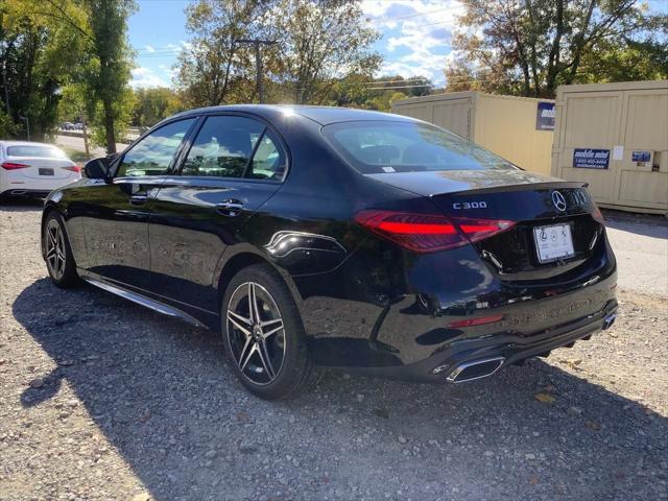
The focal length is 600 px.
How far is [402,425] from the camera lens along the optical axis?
310cm

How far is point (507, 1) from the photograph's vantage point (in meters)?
24.8

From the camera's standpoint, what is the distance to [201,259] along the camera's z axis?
358 cm

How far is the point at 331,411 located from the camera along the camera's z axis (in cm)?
324

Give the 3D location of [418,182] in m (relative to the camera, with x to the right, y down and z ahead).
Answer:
(0.40, -0.33, 2.85)

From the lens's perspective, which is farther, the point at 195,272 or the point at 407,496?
the point at 195,272

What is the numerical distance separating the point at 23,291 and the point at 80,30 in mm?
22653

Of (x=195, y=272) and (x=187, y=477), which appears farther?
(x=195, y=272)

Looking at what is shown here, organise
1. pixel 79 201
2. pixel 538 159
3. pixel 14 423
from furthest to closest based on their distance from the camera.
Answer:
1. pixel 538 159
2. pixel 79 201
3. pixel 14 423

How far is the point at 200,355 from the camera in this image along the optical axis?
3990mm

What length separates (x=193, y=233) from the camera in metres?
3.61

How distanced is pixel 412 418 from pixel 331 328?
2.43 ft

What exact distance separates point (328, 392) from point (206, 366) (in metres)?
0.86

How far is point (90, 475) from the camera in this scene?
264 centimetres

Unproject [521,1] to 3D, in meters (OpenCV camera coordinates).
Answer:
(7.69, -10.22, 24.42)

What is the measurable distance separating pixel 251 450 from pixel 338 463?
434mm

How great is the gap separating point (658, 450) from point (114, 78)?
26.3 m

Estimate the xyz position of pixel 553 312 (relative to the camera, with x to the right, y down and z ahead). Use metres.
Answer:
(1.06, 0.30, 2.88)

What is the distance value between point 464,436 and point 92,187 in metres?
3.53

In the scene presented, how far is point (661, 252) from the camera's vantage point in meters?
8.15

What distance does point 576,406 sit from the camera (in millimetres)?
3301

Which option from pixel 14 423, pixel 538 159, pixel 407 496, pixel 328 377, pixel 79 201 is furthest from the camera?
pixel 538 159

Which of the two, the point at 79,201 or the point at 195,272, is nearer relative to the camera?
the point at 195,272
